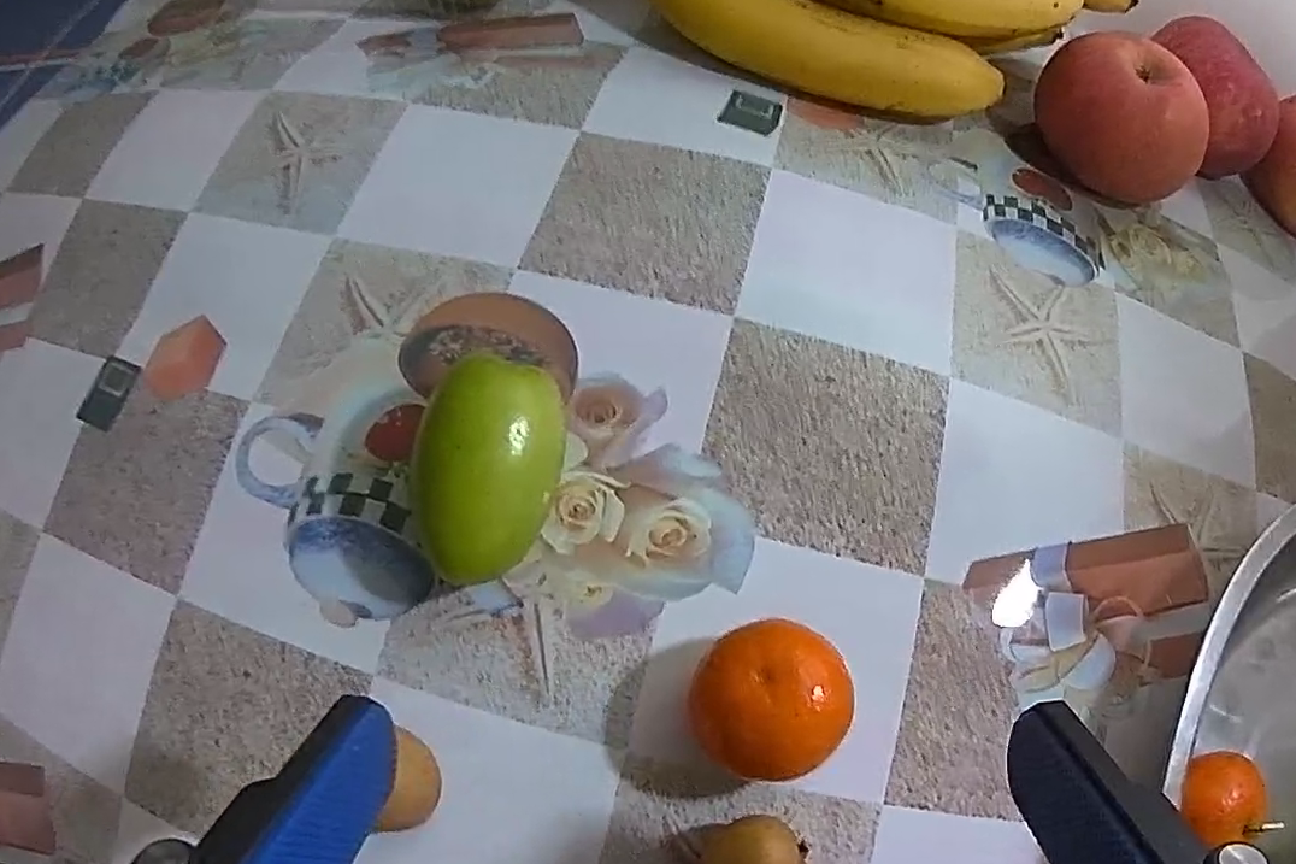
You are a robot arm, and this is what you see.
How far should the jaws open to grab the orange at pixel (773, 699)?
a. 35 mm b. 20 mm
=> a
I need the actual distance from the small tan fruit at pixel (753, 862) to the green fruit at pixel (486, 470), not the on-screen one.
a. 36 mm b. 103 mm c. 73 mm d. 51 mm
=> b
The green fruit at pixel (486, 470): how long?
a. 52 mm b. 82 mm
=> a
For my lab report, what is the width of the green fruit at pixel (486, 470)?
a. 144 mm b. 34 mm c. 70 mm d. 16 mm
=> b
